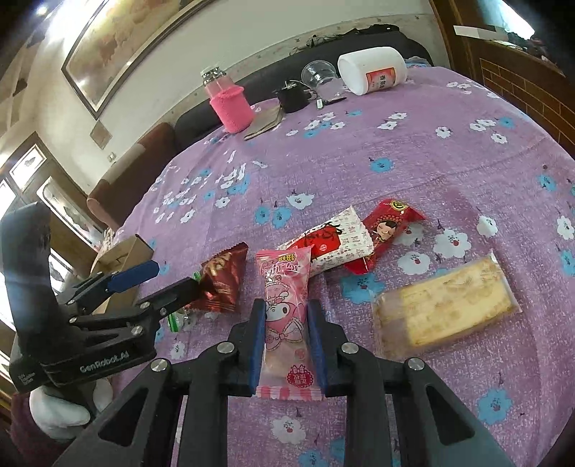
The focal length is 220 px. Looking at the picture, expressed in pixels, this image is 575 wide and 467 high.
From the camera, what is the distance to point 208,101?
1272mm

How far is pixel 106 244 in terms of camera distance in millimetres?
1871

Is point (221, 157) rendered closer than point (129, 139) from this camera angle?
Yes

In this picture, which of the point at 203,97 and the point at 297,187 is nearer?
the point at 297,187

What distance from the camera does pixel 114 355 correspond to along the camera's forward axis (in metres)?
0.083

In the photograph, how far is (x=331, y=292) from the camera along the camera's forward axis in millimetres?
137

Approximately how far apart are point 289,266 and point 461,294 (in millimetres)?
102

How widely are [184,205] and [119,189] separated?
125.7cm

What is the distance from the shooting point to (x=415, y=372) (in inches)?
2.25

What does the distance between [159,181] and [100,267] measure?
30.9 cm

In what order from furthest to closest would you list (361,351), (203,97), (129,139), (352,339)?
(129,139) → (203,97) → (352,339) → (361,351)

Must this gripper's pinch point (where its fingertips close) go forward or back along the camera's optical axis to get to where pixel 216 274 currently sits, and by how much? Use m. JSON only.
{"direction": "forward", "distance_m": 0.025}

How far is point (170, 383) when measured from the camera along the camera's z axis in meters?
0.057

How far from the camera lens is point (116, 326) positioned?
0.099 metres

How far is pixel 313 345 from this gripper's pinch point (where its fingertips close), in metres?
0.043

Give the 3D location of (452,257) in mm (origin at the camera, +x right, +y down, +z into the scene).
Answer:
(106, 6, 109)

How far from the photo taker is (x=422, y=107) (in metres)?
0.215

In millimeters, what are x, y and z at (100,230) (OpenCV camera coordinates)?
(-2725, -248, 2410)

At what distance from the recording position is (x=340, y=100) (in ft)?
1.101

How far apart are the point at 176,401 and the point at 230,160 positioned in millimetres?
368

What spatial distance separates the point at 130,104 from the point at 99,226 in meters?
1.968

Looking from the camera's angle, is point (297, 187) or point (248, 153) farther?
point (248, 153)

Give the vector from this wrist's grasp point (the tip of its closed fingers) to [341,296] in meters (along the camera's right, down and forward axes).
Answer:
(0.034, -0.006, 0.003)

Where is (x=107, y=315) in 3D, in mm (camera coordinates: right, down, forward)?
(-111, 43, 101)

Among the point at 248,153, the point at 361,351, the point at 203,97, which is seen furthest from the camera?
the point at 203,97

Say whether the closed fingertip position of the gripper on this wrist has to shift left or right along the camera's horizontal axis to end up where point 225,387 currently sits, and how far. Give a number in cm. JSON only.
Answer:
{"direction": "left", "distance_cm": 2.1}

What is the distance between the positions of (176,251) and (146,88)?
2010 millimetres
